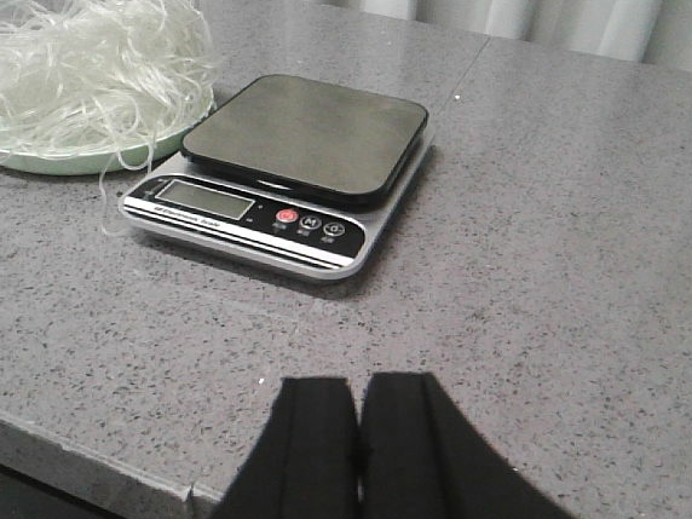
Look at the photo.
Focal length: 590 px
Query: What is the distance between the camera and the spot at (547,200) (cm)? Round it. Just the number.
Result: 42
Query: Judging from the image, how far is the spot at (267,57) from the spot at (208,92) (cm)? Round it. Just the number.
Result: 18
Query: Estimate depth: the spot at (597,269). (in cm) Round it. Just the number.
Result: 37
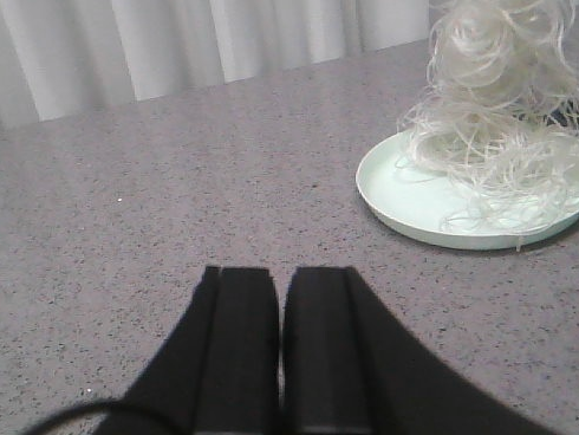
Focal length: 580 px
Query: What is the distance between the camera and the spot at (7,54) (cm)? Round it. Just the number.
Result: 76
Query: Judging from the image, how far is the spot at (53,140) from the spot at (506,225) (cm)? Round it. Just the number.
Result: 56
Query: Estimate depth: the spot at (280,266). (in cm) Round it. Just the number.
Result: 44
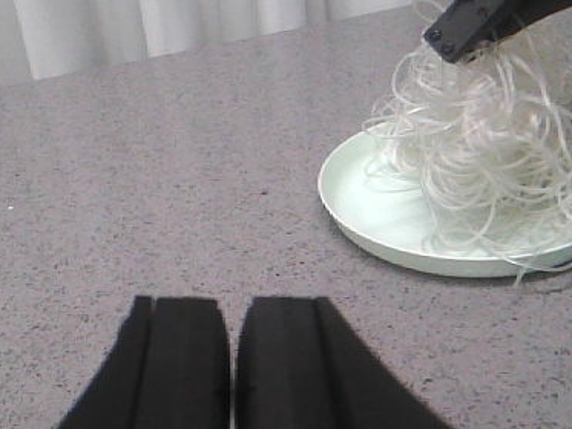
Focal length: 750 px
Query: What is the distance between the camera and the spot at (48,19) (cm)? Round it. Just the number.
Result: 77
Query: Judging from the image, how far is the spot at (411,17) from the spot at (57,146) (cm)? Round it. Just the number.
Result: 41
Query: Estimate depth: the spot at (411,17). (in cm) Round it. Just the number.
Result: 82
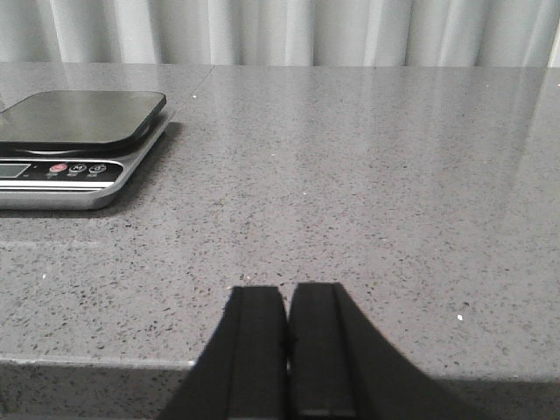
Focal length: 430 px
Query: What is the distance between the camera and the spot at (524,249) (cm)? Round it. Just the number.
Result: 28
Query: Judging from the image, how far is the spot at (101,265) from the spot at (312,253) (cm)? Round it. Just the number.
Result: 13
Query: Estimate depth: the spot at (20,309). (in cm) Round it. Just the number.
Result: 23
